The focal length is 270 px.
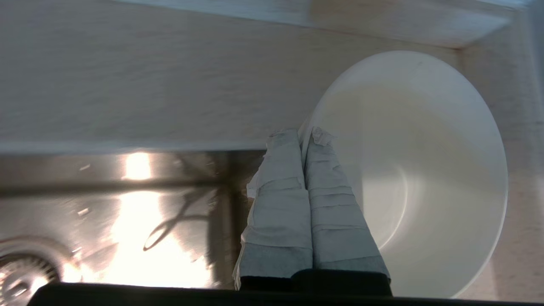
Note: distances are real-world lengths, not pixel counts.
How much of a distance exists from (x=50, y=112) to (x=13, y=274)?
25.9 cm

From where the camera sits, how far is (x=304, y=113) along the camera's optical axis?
0.660 ft

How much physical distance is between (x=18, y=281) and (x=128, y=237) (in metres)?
0.111

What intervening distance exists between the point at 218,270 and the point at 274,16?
29.3 centimetres

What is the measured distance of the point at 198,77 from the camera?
7.02 inches

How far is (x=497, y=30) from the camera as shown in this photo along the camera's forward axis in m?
0.219

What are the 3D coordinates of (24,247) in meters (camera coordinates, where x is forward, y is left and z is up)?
(0.298, 0.276, -0.103)

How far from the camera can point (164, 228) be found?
1.104ft

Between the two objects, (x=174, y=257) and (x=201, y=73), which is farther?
(x=174, y=257)

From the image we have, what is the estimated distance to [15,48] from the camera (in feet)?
0.485

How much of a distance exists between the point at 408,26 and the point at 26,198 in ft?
1.422

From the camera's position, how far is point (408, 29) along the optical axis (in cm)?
22.7

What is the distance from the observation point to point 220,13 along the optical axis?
0.607ft

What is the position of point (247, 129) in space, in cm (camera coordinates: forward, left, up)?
(18.5, 1.8, 1.7)

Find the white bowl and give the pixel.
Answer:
(425, 170)

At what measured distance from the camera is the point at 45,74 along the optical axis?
15.1 centimetres

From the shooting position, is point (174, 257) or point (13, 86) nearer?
point (13, 86)
